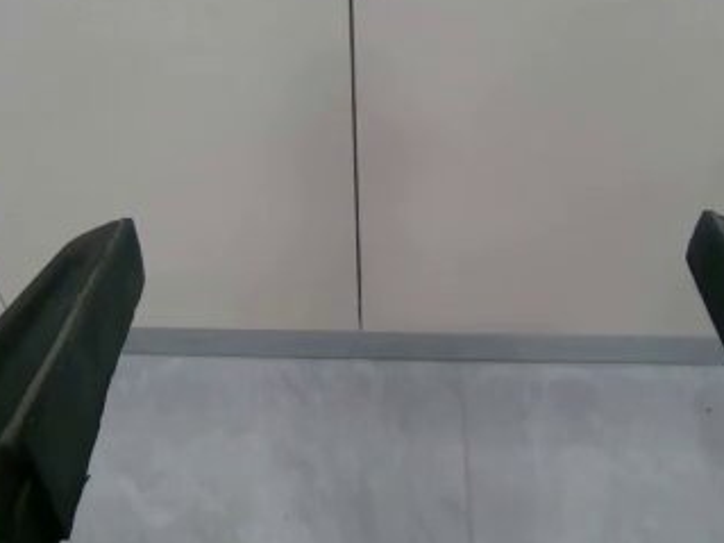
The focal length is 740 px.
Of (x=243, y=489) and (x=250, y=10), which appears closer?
(x=250, y=10)

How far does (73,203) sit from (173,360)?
1.025 feet

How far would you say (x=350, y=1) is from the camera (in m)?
0.586

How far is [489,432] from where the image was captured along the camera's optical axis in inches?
35.24

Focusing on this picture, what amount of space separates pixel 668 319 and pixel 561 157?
0.899 feet

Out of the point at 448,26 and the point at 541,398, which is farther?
the point at 541,398

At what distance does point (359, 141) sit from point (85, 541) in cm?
52.9

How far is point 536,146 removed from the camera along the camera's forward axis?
26.67 inches

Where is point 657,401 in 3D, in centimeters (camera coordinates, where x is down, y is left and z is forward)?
(16.2, -36.9, 91.5)

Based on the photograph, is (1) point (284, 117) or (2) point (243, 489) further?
(2) point (243, 489)

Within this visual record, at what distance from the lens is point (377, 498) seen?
0.837m

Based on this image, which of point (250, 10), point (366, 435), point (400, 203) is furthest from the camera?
point (366, 435)

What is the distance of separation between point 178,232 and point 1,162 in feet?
0.587

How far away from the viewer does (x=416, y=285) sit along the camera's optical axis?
81.2cm

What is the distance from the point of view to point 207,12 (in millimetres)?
596

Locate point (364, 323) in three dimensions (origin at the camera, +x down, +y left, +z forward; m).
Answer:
(0.060, -0.003, 0.857)

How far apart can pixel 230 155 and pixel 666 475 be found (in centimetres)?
60.5

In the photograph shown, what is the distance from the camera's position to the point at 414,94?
644 mm

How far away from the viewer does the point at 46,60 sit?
24.80 inches

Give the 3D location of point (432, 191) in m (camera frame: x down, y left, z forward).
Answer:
(-0.077, -0.069, 0.718)

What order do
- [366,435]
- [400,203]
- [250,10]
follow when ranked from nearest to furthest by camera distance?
[250,10] → [400,203] → [366,435]

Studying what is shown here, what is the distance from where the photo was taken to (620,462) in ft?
2.811

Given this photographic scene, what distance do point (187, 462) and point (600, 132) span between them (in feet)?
1.936
